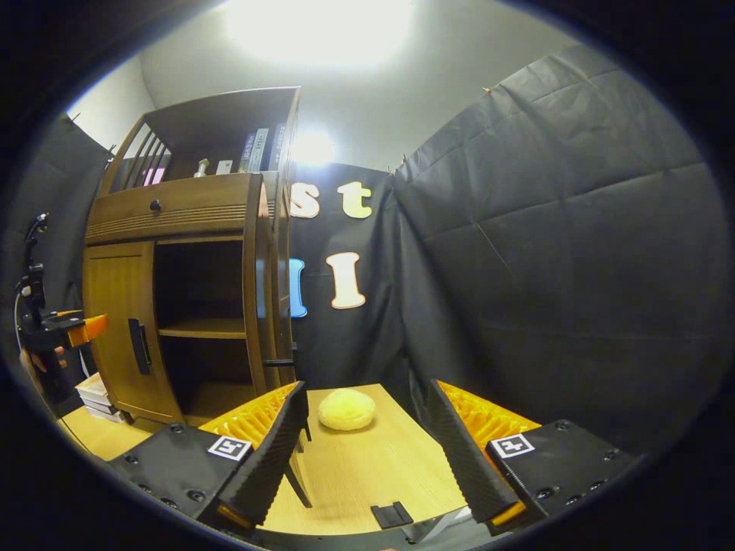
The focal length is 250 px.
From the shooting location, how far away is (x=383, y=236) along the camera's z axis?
58.7 cm

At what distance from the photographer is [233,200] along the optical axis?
6.62 inches

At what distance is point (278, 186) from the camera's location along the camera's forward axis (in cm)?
18.9

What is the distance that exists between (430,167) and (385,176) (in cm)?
21.9

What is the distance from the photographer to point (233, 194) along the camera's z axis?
16.9cm

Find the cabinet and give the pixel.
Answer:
(181, 291)

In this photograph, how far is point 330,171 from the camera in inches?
22.52

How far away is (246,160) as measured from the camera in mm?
237

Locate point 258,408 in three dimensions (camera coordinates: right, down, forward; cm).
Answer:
(-5.0, 6.9, 8.9)

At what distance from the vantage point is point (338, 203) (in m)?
0.570

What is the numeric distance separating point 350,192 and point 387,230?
0.146 meters

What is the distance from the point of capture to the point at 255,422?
77 millimetres

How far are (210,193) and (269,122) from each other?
0.590 feet

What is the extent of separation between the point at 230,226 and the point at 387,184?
1.806 feet

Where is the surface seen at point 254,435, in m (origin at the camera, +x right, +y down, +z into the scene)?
(-0.043, 0.069, 0.068)

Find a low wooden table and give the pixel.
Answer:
(365, 459)
